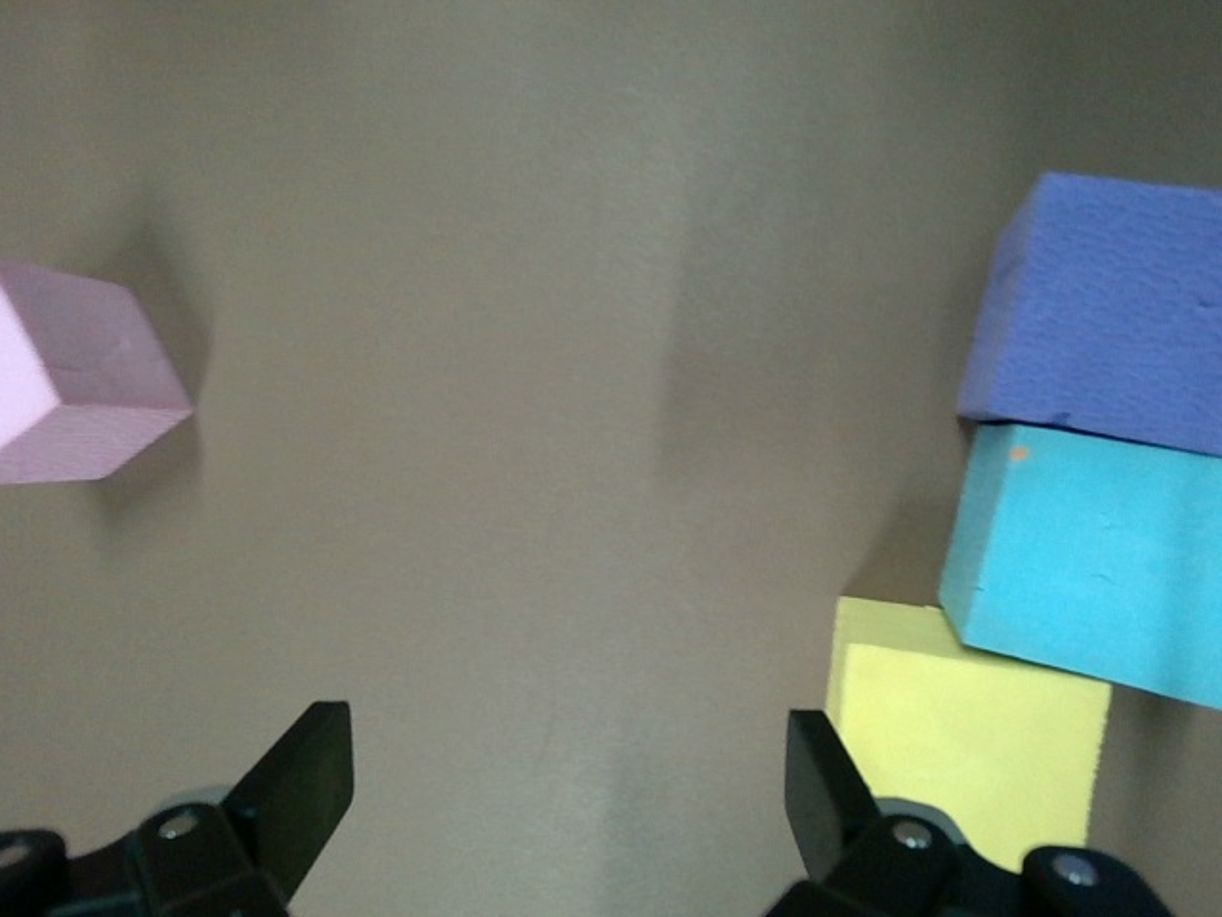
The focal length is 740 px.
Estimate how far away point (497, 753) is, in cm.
28.4
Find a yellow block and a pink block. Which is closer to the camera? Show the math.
Yellow block: at (986, 736), depth ~ 18.8 cm
Pink block: at (90, 390), depth ~ 27.3 cm
Depths: 18.8 < 27.3
Answer: yellow block
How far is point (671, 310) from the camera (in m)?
0.258
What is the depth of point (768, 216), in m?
0.248
